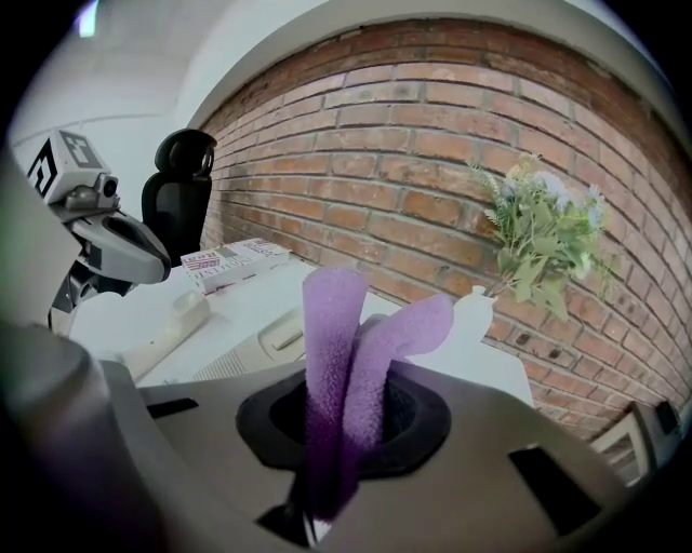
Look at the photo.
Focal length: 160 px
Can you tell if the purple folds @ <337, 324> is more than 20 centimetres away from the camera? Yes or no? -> no
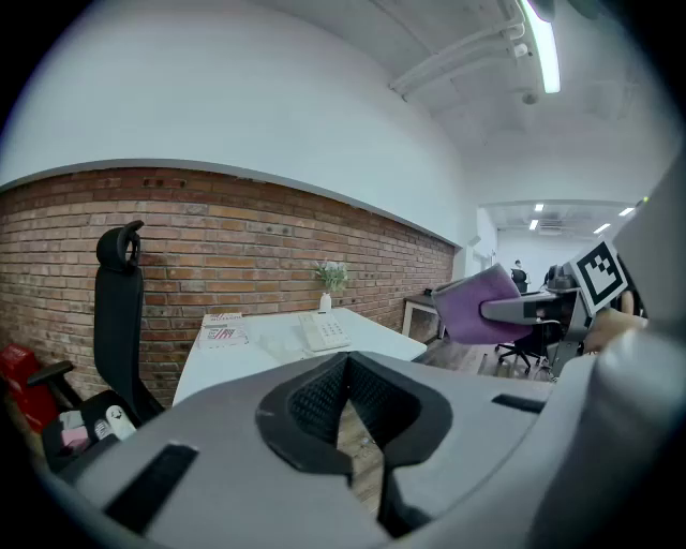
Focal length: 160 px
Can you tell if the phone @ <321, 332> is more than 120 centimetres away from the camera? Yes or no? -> no
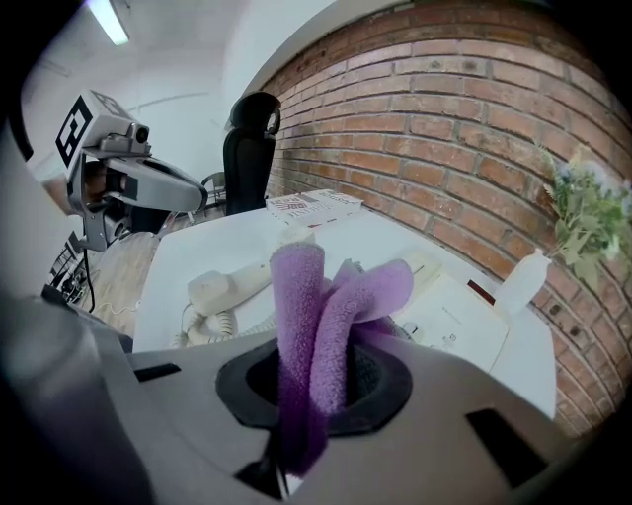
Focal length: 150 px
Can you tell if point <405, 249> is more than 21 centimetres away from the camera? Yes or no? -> yes
